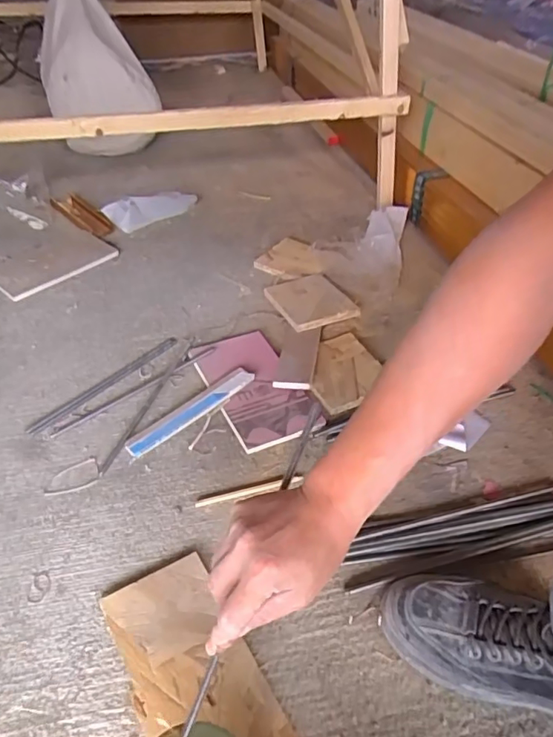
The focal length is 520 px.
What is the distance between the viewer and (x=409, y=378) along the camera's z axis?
367mm

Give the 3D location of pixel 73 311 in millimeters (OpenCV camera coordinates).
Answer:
(-350, -92, 899)

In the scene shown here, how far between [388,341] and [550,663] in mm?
530

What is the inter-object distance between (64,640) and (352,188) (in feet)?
3.69

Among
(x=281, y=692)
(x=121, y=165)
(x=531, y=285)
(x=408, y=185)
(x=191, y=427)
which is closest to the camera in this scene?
(x=531, y=285)

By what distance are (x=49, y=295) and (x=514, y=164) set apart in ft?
2.67

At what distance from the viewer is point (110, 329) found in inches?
33.79

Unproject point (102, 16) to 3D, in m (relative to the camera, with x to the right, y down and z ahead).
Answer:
(-0.474, -0.937, 1.523)

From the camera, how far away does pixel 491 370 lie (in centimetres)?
36.1

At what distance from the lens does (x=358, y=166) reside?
4.606ft

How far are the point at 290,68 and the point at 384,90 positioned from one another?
91.0cm

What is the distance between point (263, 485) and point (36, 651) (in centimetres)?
29.3

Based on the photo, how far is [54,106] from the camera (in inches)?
56.51

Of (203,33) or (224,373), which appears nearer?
(224,373)

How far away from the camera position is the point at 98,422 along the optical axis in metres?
0.70

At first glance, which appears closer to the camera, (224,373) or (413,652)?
(413,652)

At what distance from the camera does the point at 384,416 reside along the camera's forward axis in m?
0.37

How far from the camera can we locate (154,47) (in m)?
2.03

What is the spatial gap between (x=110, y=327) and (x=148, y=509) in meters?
0.38

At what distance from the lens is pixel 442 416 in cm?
36.5

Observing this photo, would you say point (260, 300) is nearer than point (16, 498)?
No

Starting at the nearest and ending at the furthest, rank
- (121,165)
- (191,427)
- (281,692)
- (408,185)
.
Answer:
(281,692) → (191,427) → (408,185) → (121,165)

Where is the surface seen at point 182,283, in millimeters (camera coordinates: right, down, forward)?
(-174, -149, 971)
